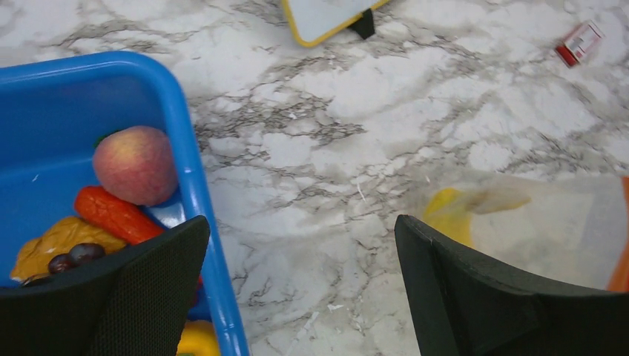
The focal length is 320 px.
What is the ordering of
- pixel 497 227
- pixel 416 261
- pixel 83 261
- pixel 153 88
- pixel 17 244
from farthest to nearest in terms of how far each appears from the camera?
pixel 497 227
pixel 17 244
pixel 83 261
pixel 153 88
pixel 416 261

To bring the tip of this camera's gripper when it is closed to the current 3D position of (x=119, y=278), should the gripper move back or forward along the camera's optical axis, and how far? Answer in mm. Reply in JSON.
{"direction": "back", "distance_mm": 69}

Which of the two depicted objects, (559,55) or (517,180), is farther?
(559,55)

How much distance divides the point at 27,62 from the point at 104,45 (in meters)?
0.075

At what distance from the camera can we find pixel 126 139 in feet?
0.892

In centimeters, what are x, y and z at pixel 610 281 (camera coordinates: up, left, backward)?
(-13.6, -40.2, -43.6)

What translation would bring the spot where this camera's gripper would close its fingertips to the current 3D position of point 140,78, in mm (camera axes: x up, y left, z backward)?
(94, 122, -84)

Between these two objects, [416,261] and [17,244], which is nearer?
[416,261]

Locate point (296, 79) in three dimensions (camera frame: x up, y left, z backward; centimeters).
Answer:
(12.3, 2.5, -38.6)

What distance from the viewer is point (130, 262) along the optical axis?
8.8 centimetres

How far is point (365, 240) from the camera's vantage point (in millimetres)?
375

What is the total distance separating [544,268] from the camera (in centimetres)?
41.8

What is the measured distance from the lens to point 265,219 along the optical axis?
14.02 inches

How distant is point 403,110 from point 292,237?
0.211 meters

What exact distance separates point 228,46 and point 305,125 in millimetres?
130

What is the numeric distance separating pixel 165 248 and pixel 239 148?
266mm

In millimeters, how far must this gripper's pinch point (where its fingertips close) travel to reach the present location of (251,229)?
215

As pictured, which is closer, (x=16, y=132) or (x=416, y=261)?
(x=416, y=261)

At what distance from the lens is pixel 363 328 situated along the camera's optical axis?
1.183ft

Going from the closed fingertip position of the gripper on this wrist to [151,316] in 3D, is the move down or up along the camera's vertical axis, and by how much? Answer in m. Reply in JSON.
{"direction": "down", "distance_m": 0.022}

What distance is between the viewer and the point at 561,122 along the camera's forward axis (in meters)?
0.458

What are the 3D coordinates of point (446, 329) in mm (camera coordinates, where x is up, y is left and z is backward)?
(-43, -37, -92)

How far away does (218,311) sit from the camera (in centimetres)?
21.7

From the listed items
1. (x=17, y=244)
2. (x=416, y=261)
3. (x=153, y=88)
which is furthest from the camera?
(x=17, y=244)

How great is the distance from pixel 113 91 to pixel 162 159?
67 millimetres

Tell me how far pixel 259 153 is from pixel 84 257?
0.189 m

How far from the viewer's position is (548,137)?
17.67 inches
